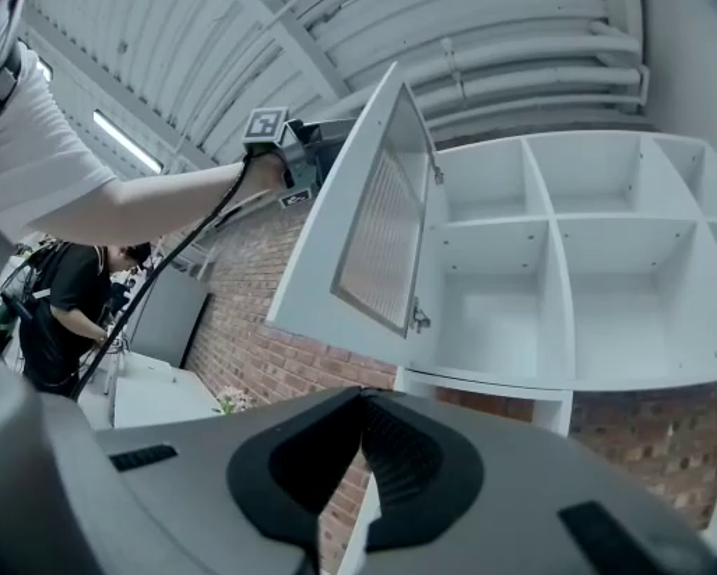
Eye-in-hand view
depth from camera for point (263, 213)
Approx. 80.1 inches.
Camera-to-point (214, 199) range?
Approx. 10.8 inches.
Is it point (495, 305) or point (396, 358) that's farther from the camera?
Point (495, 305).
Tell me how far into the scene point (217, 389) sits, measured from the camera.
Approx. 47.0 inches.
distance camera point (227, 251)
Approx. 85.2 inches.
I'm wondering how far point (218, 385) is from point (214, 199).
Approx. 55.8 inches.
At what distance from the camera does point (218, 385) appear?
Approx. 47.3 inches.
